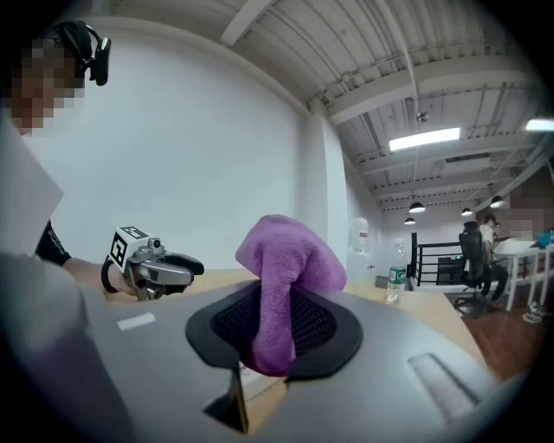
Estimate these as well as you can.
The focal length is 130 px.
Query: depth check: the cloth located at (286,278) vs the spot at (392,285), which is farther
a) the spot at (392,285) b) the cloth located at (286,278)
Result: a
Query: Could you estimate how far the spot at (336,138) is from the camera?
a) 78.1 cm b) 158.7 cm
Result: b
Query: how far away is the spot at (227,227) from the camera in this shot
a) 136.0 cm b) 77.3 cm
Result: b
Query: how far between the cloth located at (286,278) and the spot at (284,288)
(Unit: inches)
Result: 0.3 in.
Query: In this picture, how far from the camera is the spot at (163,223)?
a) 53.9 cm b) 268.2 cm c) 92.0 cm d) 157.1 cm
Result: a
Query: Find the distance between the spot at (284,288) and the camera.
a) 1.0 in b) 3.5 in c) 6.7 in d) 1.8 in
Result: b
